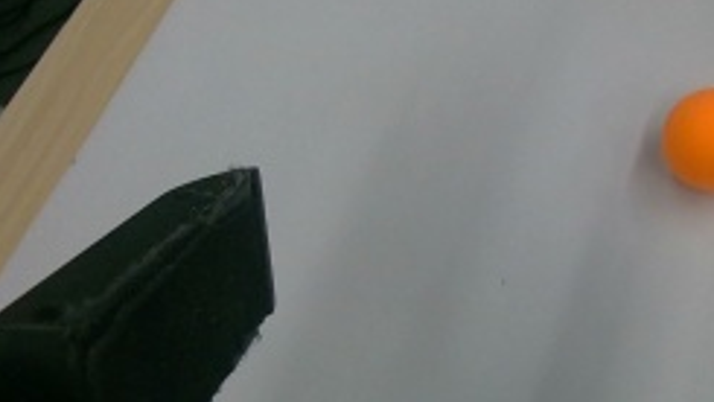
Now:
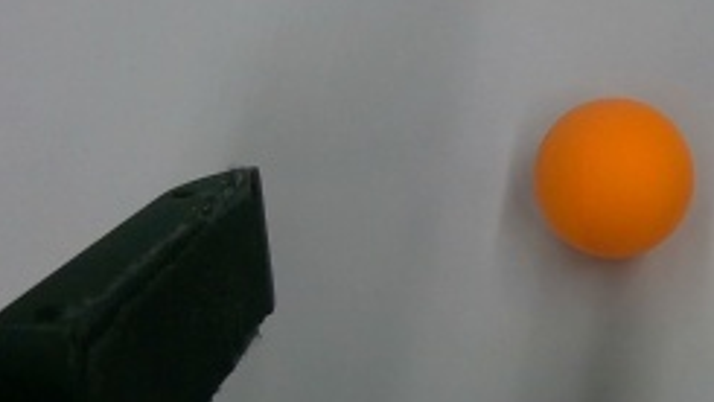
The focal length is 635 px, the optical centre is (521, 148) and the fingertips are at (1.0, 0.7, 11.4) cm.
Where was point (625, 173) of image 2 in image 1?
out of view
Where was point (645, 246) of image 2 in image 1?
out of view
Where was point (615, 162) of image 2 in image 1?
out of view
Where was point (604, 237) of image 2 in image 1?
[704, 169]
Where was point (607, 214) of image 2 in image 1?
[707, 154]
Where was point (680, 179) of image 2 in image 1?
out of view
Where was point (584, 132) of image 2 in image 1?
[696, 107]
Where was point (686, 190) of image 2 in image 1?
out of view
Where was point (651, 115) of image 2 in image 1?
out of view
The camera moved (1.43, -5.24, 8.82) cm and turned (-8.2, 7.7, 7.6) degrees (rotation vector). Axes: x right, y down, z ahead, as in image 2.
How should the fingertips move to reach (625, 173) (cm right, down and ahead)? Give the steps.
In image 1: out of view, so can't triangulate
Depth: about 14.6 cm
Right of the camera = (x - centre x) * depth / focal length = (625 - 521) * 14.6 / 635 = 2.4 cm
Down from the camera = (y - centre y) * depth / focal length = (173 - 148) * 14.6 / 635 = 0.6 cm
Offset = (right, down, depth) - fingertips = (2.4, 0.6, 14.6) - (1.0, 0.7, 11.4) = (1.4, -0.1, 3.2) cm
Would closing now pinch that exact spot? no
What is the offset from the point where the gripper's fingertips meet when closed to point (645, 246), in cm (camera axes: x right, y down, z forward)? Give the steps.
In image 1: out of view, so can't triangulate
Depth: about 15.3 cm
Right of the camera = (x - centre x) * depth / focal length = (645 - 521) * 15.3 / 635 = 3.0 cm
Down from the camera = (y - centre y) * depth / focal length = (246 - 148) * 15.3 / 635 = 2.4 cm
Offset = (right, down, depth) - fingertips = (3.0, 2.4, 15.3) - (1.0, 0.7, 11.4) = (2.0, 1.7, 3.9) cm
Would closing now pinch that exact spot? no
